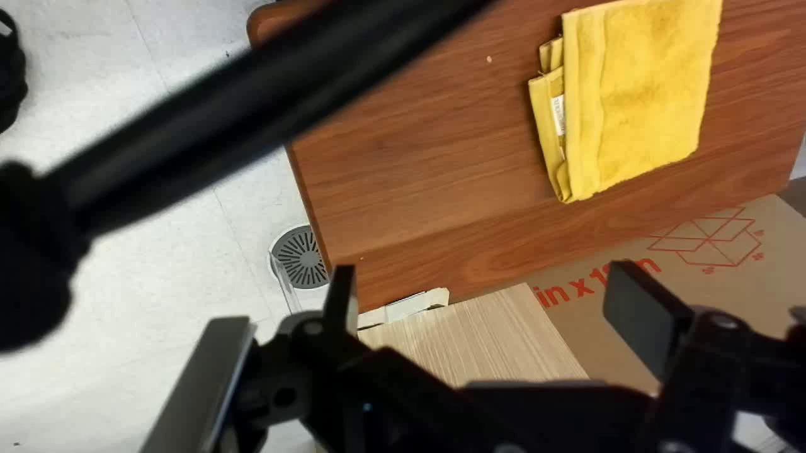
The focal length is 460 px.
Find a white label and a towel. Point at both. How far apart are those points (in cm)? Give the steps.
White label: pixel (558, 101), depth ≈ 44.5 cm
Towel: pixel (639, 43), depth ≈ 43.9 cm
Gap in the image plane ≈ 9.2 cm
Depth gap = 44.5 − 43.9 = 0.6 cm
Straight-line distance = √(gap in the image plane² + depth gap²) = √(9.2² + 0.6²) = 9.2 cm
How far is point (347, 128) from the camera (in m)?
0.420
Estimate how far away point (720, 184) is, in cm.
60.3
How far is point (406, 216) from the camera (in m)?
0.487
